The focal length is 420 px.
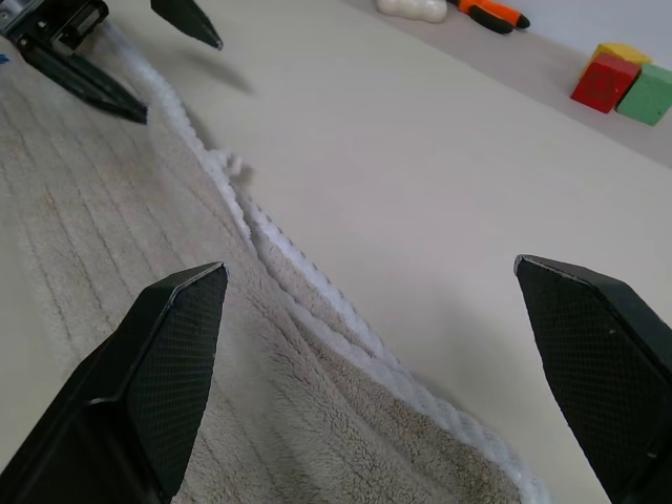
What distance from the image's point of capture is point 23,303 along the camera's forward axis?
156 millimetres

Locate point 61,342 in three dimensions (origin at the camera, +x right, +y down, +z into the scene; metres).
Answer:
(-0.097, 0.033, 0.148)

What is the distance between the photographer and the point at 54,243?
0.579 ft

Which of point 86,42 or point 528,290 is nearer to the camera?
point 528,290

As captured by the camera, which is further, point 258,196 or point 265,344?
point 258,196

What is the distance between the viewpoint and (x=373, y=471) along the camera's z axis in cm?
12.4

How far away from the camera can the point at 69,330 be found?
15.2 cm

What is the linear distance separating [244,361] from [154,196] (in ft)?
0.329

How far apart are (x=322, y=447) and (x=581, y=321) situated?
0.283 ft

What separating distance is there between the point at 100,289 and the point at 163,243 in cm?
3.2

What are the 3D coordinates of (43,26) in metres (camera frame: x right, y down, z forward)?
(-0.160, -0.126, 0.228)

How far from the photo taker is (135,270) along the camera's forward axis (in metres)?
0.172

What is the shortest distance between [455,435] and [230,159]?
0.584ft

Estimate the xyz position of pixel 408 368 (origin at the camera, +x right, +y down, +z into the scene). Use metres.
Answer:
(0.030, 0.044, 0.157)

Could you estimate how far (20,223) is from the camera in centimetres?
18.1

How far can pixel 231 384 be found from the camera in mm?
143

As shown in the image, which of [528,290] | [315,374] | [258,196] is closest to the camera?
[528,290]

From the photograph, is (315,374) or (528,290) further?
(315,374)

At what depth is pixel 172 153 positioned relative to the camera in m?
0.218

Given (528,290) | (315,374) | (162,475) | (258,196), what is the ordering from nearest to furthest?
(162,475)
(528,290)
(315,374)
(258,196)

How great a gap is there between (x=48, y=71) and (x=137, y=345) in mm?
238

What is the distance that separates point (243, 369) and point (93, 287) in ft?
0.234

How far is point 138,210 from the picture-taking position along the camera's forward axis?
194 millimetres
